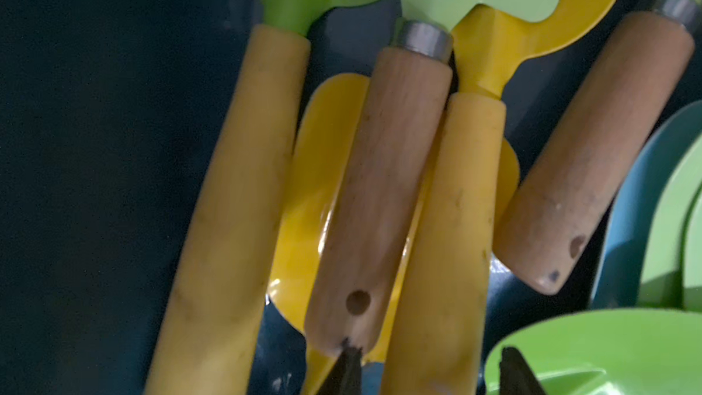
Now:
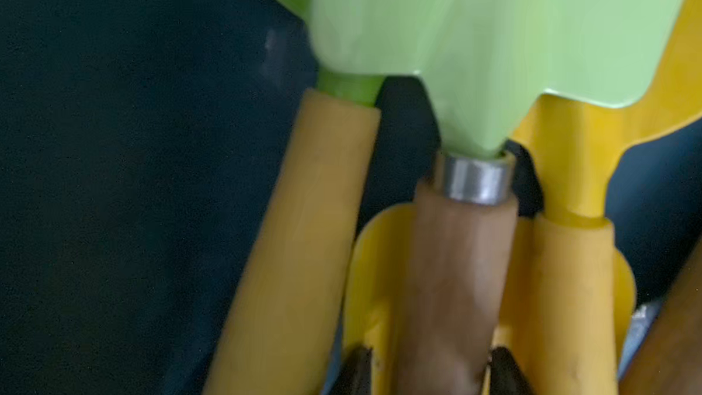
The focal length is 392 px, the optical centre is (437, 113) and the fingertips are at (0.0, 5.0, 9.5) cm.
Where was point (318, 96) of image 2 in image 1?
[263, 27]
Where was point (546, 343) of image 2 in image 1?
[440, 182]
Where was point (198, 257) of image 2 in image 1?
[181, 161]
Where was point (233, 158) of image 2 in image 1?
[208, 90]
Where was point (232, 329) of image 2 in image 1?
[204, 194]
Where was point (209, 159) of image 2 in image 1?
[191, 92]
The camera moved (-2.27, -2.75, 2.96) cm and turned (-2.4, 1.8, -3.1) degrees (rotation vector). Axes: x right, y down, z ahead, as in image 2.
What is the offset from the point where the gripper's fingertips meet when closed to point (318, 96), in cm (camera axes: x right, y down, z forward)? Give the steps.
In image 1: (263, 27)
Lens distortion: small
Corrected for the turn = (263, 27) rotated by (2.4, -1.8, 3.1) degrees = (252, -2)
Disparity in y = -2 - 96 = -98 px
Pixels from centre = -2 - 113 = -115 px
Depth = (focal length × move down - pixels from centre × move ahead) / disparity = (392 × (-2.75) - (-115) × 2.96) / (-98) = (-1078 - (-340.4)) / (-98) = -737.6 / (-98) = 7.5 cm
Right of the camera = (x - centre x) × depth / focal length = (318 - 437) × 7.5 / 392 = -2.3 cm
Down from the camera = (y - centre y) × depth / focal length = (96 - 113) × 7.5 / 392 = -0.3 cm
Offset = (right, down, depth) - fingertips = (-2.3, -0.3, 7.5) - (0.0, 5.0, 9.5) = (-2.3, -5.3, -2.0) cm
Would the fingertips close on that exact spot? no
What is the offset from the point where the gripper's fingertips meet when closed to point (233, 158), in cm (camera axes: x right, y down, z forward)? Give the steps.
In image 1: (208, 90)
Lens distortion: small
Corrected for the turn = (208, 90) rotated by (2.4, -1.8, 3.1) degrees = (192, 60)
Disparity in y = 60 - 158 = -98 px
Pixels from centre = 60 - 113 = -53 px
Depth = (focal length × move down - pixels from centre × move ahead) / disparity = (392 × (-2.75) - (-53) × 2.96) / (-98) = (-1078 - (-156.88)) / (-98) = -921.12 / (-98) = 9.4 cm
Right of the camera = (x - centre x) × depth / focal length = (233 - 437) × 9.4 / 392 = -4.9 cm
Down from the camera = (y - centre y) × depth / focal length = (158 - 113) × 9.4 / 392 = 1.1 cm
Offset = (right, down, depth) - fingertips = (-4.9, 1.1, 9.4) - (0.0, 5.0, 9.5) = (-4.9, -3.9, -0.1) cm
Would the fingertips close on that exact spot? no
